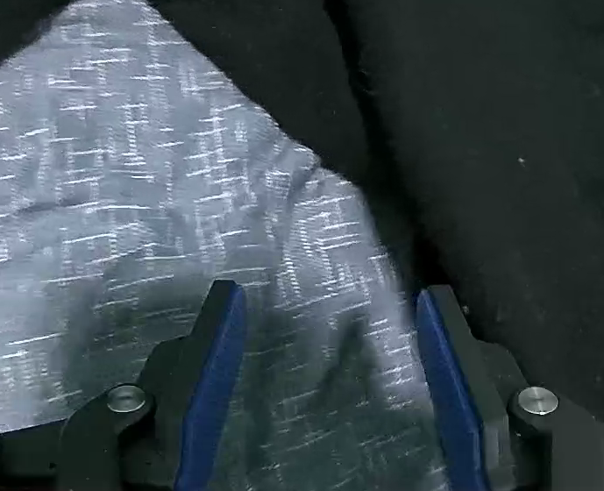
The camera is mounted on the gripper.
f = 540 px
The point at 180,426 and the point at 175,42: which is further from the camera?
point at 175,42
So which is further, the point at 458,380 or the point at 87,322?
point at 87,322
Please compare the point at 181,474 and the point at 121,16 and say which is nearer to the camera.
point at 181,474
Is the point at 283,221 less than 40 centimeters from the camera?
yes
